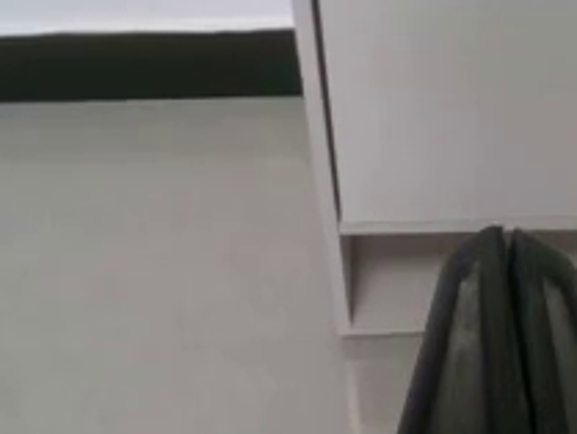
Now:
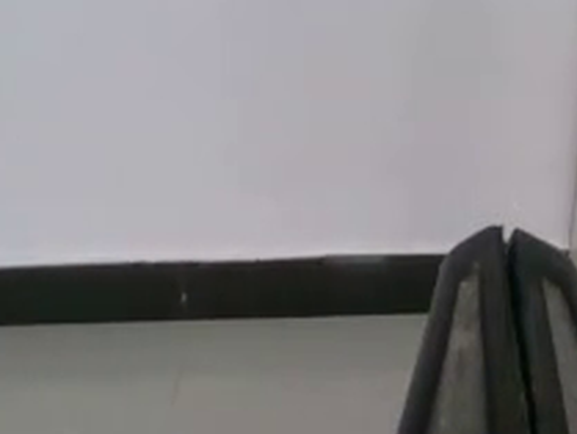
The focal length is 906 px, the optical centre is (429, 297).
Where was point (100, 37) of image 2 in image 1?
out of view
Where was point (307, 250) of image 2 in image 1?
[29, 26]
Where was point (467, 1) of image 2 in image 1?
out of view
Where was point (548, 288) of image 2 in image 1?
on the gripper
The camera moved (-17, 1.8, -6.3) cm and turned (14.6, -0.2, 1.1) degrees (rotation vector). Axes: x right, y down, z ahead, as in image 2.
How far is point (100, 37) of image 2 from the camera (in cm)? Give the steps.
In image 1: out of view, so can't triangulate
Depth ≈ 56.5 cm
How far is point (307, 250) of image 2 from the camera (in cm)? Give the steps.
In image 1: (29, 26)
Lens distortion: small
Corrected for the turn = (29, 26) rotated by (-14.6, 0.2, -1.1) degrees = (46, 272)
Shift in x = 46 - 307 = -261 px
Pixels from centre = 46 - 429 = -383 px
Depth = (focal length · move right - pixels from centre · move ahead) / shift = (906 · (-17) - (-383) · (-6.3)) / (-261) = (-15402 - 2412.9) / (-261) = -17814.9 / (-261) = 68.3 cm
